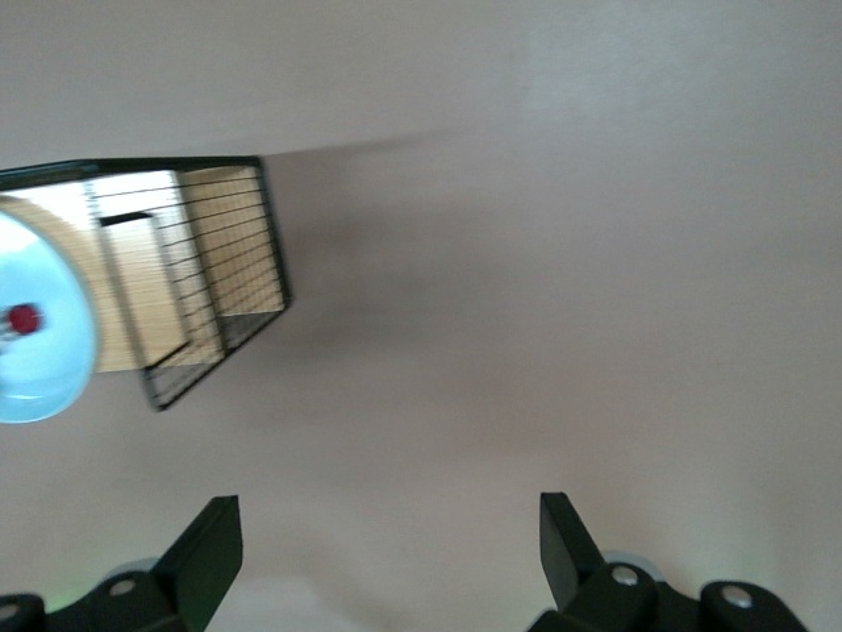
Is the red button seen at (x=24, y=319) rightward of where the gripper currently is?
no
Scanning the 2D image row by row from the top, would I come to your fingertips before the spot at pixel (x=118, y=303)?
no
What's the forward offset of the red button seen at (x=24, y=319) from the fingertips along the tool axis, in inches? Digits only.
10.0
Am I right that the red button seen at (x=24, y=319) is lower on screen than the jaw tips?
no
